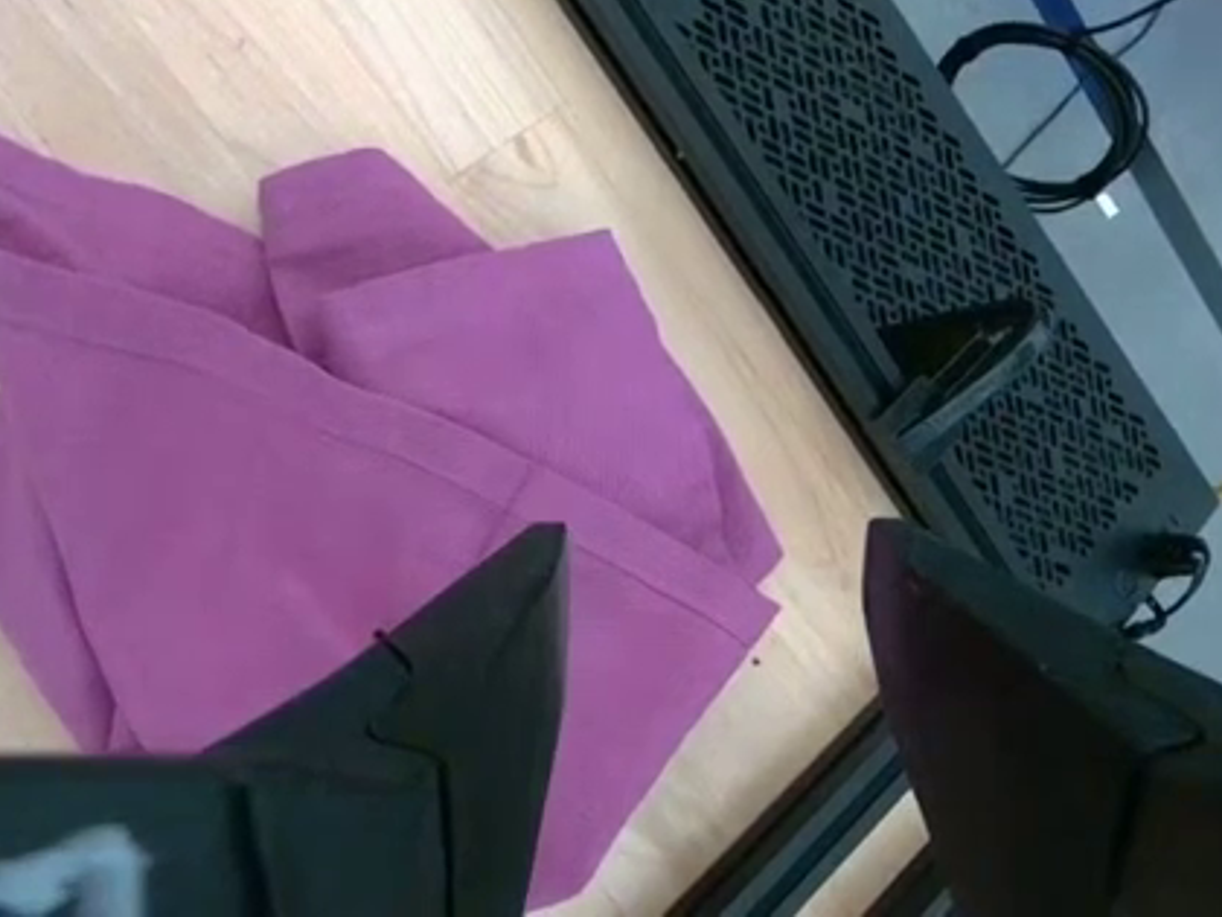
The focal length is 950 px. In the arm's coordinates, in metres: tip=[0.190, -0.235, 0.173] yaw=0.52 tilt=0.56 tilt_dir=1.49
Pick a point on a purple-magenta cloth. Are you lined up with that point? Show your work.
Purple-magenta cloth: at (318, 510)
Where the gripper would land: (483, 522)
Gap right in the picture ≈ -0.041 m
Gap up in the picture ≈ 0.003 m
Picture right, in the arm's axes = (cos(yaw), sin(yaw)) = (cos(0.52), sin(0.52)) = (0.868, 0.497)
Picture up, in the arm's axes = (-sin(yaw), cos(yaw)) = (-0.497, 0.868)
Move = gap right × picture right + gap up × picture up = -0.041 × (0.868, 0.497) + 0.003 × (-0.497, 0.868) = (-0.037, -0.018) m
New position = tip + move = (0.190, -0.235) + (-0.037, -0.018) = (0.153, -0.253) m
Distance to move = √((-0.037)² + (-0.018)²) = 0.041 m
Lined up (within 0.02 m)? 0.041 ≥ 0.02, so no
